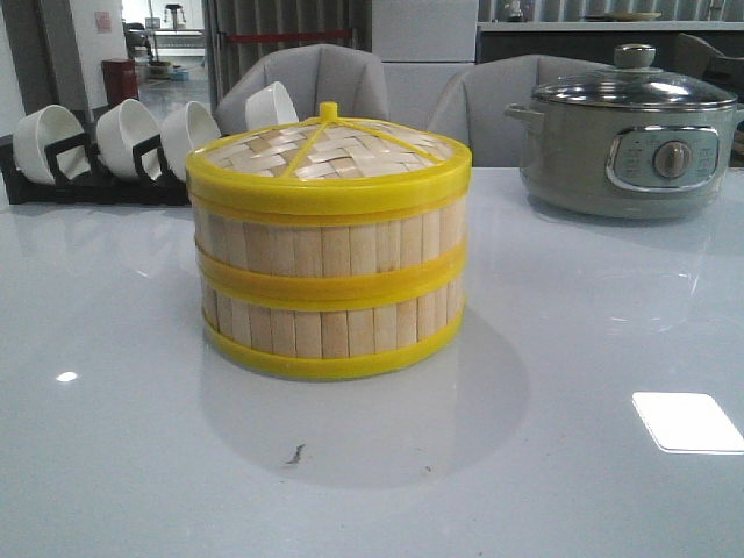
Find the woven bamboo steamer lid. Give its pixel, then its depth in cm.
(328, 165), 37.8 cm
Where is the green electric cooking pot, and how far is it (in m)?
(636, 140), 0.628 m
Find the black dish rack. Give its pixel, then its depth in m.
(79, 176), 0.847 m
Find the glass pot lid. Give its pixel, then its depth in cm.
(635, 80), 69.6 cm
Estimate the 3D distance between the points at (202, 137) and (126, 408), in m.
0.539
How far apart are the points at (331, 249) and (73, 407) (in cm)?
20.1
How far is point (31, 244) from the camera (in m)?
0.647
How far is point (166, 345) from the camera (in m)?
0.451
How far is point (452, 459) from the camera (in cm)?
33.4
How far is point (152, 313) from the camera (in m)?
0.502
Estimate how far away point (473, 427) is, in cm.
36.1
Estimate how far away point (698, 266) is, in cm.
58.1
